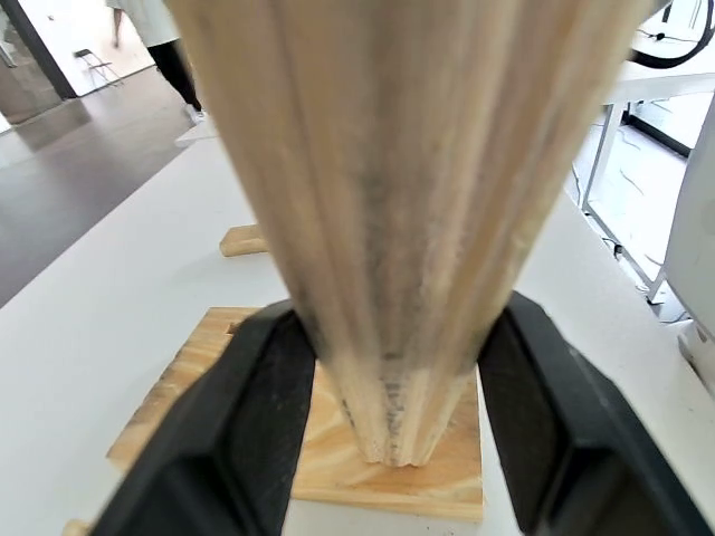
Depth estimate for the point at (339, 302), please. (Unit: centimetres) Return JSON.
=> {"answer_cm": 6.7}
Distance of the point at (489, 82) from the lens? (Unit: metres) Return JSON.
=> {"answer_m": 0.043}
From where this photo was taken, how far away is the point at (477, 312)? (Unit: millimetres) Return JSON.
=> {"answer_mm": 69}
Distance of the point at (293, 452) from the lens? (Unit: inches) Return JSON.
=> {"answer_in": 2.9}
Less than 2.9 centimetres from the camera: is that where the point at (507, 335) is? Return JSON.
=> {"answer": false}
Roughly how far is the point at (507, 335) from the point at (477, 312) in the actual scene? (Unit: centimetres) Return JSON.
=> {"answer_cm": 0.7}
